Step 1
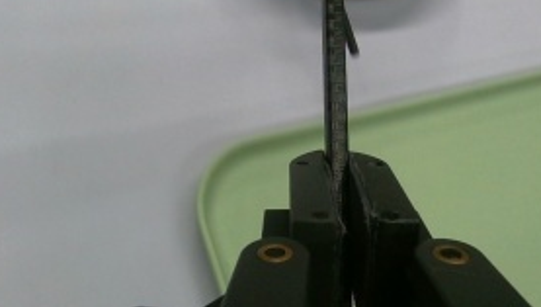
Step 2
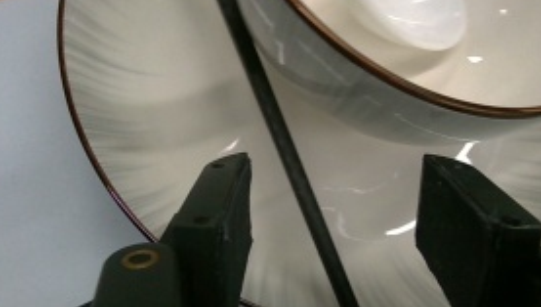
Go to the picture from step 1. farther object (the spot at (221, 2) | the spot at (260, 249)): the spot at (221, 2)
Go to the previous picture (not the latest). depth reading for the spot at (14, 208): 18.0 centimeters
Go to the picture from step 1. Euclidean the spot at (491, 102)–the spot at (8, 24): 26.8 centimeters
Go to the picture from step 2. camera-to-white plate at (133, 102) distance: 13.9 centimeters
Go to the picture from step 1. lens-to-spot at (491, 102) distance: 25.8 centimeters
